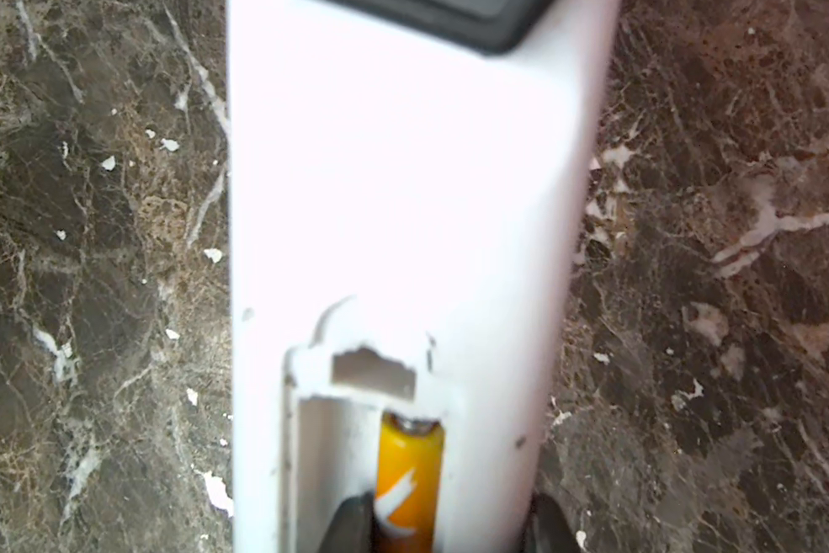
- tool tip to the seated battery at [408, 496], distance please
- 0.019 m.
